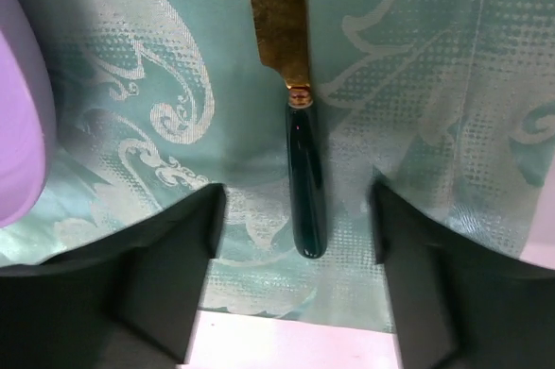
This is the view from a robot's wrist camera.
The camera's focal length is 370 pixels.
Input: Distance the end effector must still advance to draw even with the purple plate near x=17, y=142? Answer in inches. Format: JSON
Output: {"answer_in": 0.7}
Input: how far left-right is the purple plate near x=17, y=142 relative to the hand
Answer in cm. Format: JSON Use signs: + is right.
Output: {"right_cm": -11.8}
